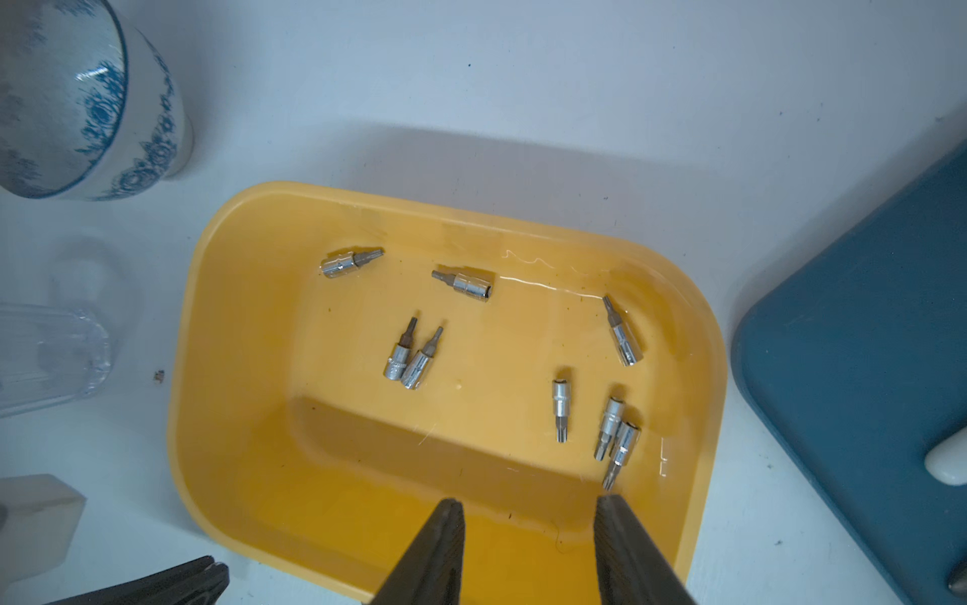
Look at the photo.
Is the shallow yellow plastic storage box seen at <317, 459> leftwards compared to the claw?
Yes.
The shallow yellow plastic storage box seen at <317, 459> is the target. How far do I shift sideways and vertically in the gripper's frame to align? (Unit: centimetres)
12.0 cm left, 8.8 cm down.
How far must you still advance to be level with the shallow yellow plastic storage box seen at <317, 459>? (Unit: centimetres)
Approx. 9.2 cm.
